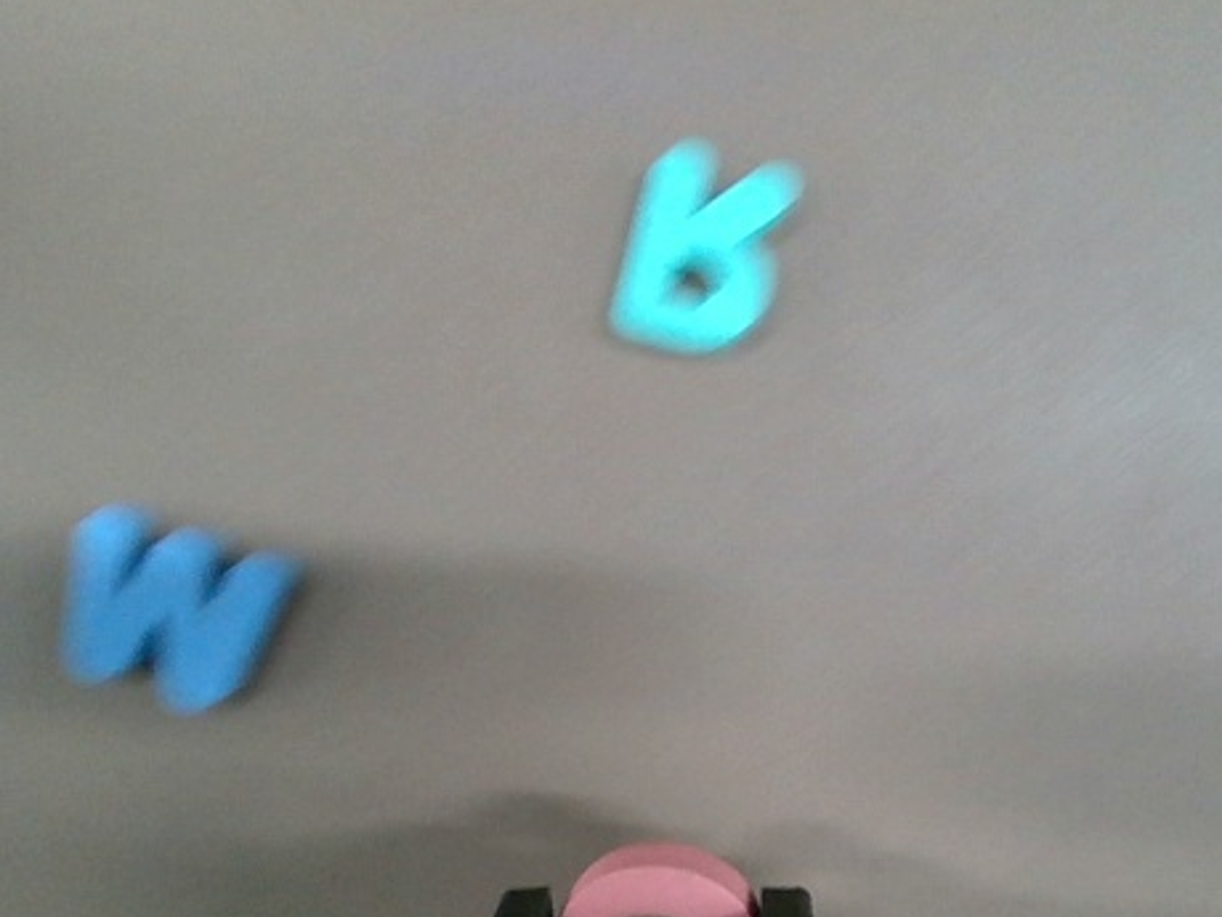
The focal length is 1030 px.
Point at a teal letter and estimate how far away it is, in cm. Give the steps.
Pixel: (697, 283)
Edge pixels: (630, 232), (774, 269)
Apparent span = √((774 − 630)² + (269 − 232)²) = 149 px
Physical span ≈ 2.8 cm
Distance from the camera = focal length × physical span / apparent span = 1030 × 2.8 / 149 = 19.4 cm
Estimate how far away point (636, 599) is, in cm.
20.2
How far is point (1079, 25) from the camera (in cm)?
19.6
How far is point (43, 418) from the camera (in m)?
0.203
